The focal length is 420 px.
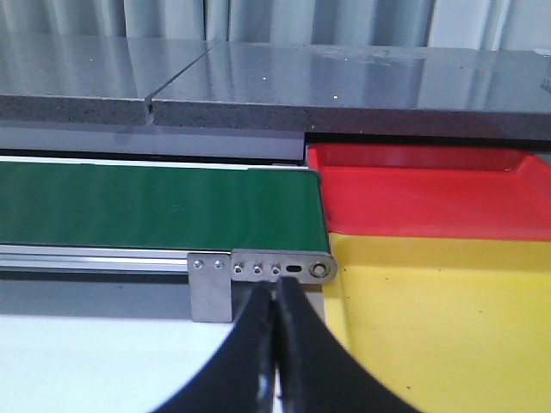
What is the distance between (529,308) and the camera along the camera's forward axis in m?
0.37

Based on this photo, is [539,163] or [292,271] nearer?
[292,271]

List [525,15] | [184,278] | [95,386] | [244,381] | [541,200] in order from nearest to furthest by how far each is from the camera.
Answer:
[244,381] → [95,386] → [184,278] → [541,200] → [525,15]

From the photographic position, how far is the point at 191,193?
40.5cm

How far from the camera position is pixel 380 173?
2.006 ft

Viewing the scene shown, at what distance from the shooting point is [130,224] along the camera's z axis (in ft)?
1.16

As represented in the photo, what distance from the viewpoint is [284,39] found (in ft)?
3.96

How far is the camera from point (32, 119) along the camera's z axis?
2.003ft

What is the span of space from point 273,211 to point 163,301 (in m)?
0.12

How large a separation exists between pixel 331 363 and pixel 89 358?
0.977 feet

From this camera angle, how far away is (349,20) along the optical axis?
117.3 cm

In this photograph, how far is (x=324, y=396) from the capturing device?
2.51 inches

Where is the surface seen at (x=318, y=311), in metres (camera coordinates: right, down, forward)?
(0.038, 0.095, 0.351)

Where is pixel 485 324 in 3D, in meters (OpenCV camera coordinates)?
(0.174, 0.105, 0.350)

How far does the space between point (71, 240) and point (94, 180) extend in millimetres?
106

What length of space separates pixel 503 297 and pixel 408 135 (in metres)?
0.30

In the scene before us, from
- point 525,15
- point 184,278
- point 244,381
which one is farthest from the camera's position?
point 525,15

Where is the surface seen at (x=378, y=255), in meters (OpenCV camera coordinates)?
(0.103, 0.057, 0.415)

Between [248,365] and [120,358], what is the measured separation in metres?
0.28

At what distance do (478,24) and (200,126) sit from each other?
0.88 m

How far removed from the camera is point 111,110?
1.963 feet

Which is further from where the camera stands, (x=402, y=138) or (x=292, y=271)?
(x=402, y=138)

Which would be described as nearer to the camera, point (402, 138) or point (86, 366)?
point (86, 366)
